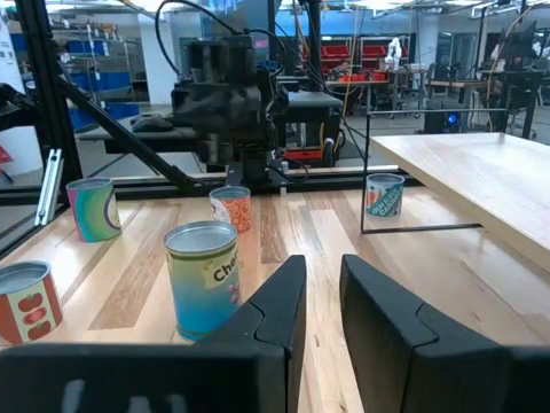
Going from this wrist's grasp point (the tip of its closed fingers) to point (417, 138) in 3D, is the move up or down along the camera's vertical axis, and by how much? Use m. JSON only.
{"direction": "up", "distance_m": 0.113}

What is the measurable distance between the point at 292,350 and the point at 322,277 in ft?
1.32

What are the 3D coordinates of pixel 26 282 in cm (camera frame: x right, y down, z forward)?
(-24.7, 7.6, 38.0)

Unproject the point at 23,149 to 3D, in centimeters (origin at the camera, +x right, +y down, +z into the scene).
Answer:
(-243.1, -54.8, 370.5)

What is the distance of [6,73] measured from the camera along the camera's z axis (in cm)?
344.3

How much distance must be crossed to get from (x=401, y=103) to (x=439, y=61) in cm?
63.6

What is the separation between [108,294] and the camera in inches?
17.30

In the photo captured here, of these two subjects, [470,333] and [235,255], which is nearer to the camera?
[470,333]

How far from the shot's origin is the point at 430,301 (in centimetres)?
40.1

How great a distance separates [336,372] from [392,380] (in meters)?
0.27

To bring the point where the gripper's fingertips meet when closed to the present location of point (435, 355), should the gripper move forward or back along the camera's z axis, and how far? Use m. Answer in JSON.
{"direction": "back", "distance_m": 0.054}

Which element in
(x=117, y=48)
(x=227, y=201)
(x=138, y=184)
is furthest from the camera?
(x=117, y=48)

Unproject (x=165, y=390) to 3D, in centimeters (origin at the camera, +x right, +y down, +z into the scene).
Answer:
(-1.0, 1.7, 3.4)

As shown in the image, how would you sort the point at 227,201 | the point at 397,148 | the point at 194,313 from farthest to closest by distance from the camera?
the point at 227,201 > the point at 397,148 > the point at 194,313

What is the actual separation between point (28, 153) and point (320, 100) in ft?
11.84

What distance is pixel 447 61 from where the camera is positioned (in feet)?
13.92

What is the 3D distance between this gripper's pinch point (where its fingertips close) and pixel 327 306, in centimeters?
30.7

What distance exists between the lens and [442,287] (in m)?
0.42

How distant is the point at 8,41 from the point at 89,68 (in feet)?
3.23

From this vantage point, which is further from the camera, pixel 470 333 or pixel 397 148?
pixel 397 148

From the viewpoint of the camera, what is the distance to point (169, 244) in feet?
1.09

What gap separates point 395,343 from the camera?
6.3 centimetres

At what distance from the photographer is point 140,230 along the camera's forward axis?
0.61m

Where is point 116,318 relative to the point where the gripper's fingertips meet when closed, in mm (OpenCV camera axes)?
(-181, 97, 286)

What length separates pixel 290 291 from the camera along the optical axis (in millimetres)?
79

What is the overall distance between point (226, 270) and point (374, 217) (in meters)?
0.37

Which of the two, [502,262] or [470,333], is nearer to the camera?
[470,333]
